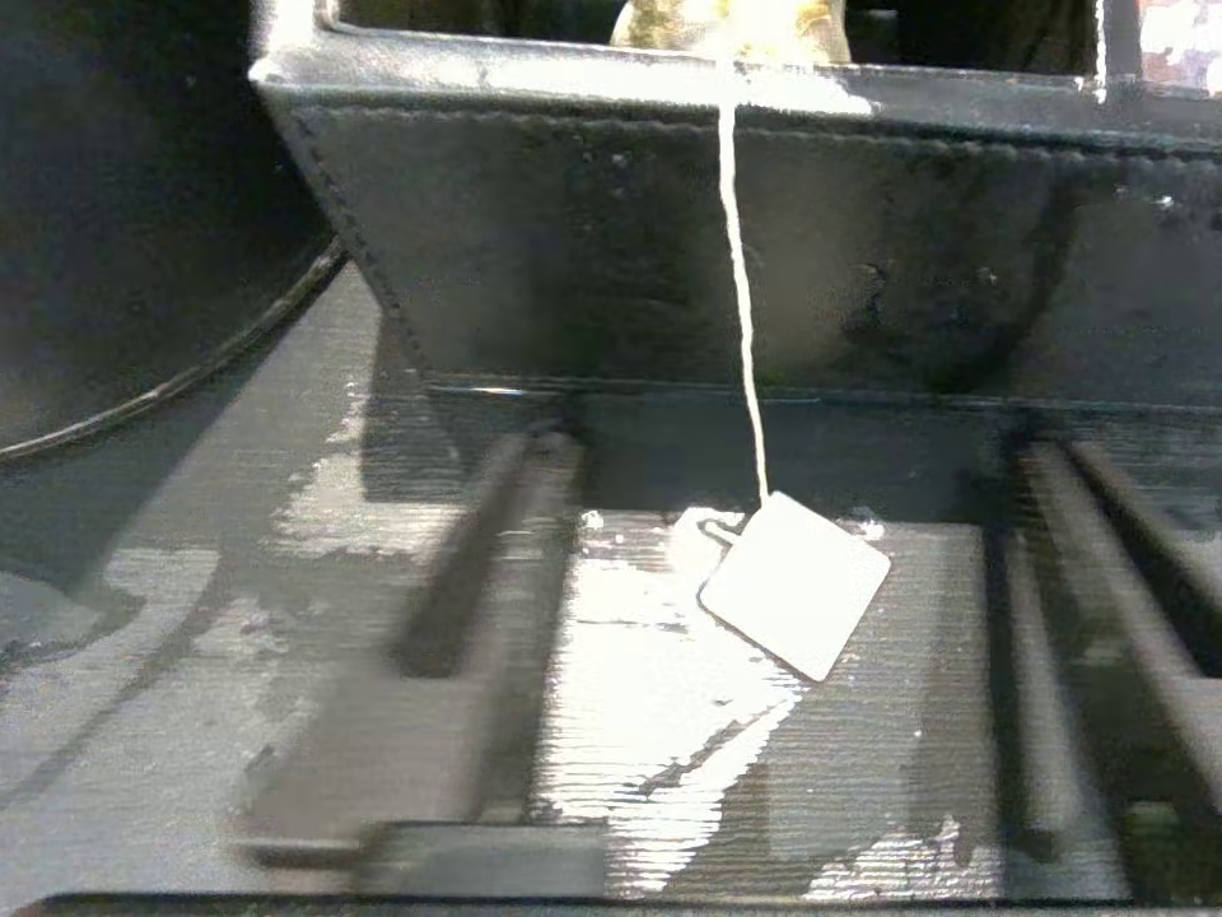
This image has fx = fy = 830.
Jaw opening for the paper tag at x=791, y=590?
~2.1 centimetres
